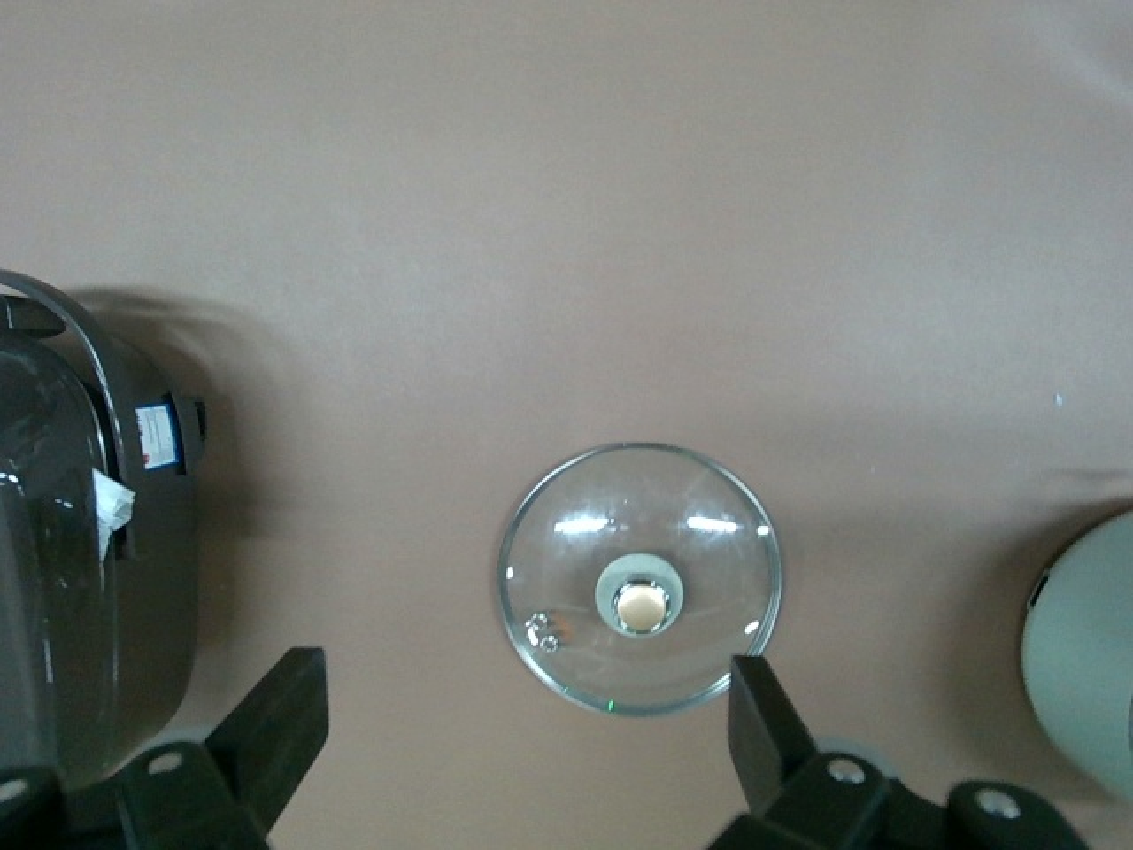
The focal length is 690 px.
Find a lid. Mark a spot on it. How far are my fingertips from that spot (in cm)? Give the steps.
Where the fingertips would meet: pixel (529, 692), depth: about 16.4 cm
Lid: pixel (639, 576), depth: about 54.4 cm
Ahead = object depth - fingertip depth = 54.4 - 16.4 = 38.0 cm
Right of the fingertips: about 6.4 cm
Down from the fingertips: about 5.1 cm
Straight-line distance = sqrt(ahead^2 + right^2 + down^2) = sqrt(38.0^2 + 6.4^2 + 5.1^2) = 38.9 cm
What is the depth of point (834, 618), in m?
0.587
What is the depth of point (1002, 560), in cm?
57.8
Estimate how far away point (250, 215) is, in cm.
56.6
